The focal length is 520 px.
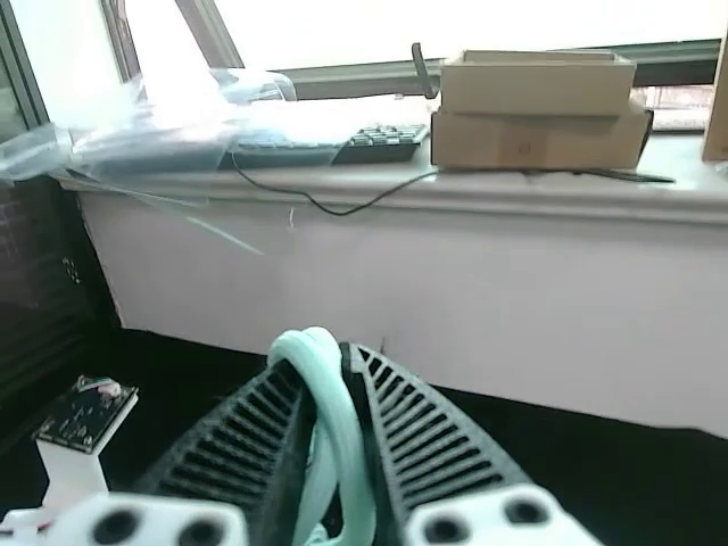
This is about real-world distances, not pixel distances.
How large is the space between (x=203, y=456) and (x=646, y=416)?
0.581 meters

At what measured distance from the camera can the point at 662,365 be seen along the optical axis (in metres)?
0.531

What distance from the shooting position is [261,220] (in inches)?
25.01

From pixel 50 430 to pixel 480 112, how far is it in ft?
2.123

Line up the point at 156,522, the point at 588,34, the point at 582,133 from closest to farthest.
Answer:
the point at 156,522
the point at 582,133
the point at 588,34

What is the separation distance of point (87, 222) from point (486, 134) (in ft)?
1.987

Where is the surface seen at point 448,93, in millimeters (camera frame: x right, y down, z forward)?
(79, -155, 463)

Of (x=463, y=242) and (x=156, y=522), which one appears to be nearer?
(x=156, y=522)

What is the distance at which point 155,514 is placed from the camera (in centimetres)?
7.2

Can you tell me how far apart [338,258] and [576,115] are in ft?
0.982

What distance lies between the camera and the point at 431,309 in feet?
1.986

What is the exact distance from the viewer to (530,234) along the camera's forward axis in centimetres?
50.8

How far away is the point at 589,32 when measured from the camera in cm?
66.0

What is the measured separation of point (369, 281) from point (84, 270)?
1.525 feet

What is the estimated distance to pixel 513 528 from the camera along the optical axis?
73 mm

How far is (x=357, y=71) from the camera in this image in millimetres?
782

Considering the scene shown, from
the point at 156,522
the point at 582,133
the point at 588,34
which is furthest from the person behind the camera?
the point at 588,34

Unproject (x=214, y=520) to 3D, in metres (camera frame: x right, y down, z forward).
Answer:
(-0.020, 0.035, 0.071)

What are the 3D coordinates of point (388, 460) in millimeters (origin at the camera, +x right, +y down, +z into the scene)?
(5, 34, 90)

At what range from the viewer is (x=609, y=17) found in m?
0.645

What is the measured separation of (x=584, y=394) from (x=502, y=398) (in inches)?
3.48

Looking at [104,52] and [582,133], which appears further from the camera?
[104,52]

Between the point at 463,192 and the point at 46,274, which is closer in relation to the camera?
the point at 463,192
